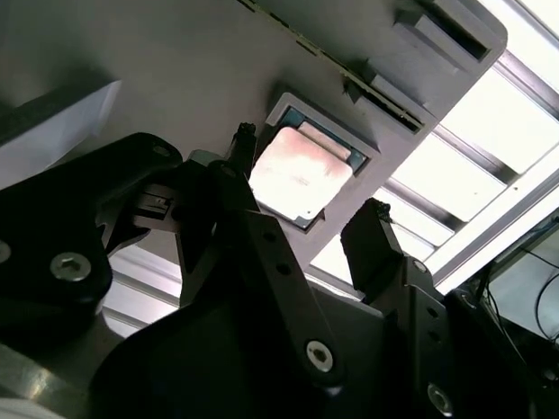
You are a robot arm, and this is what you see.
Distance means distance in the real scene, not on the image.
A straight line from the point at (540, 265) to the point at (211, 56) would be 135.2 centimetres long.
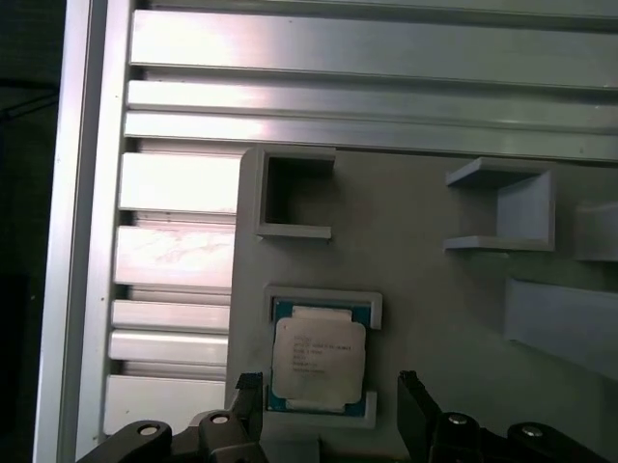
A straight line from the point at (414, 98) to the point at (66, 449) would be 26.6 centimetres long.
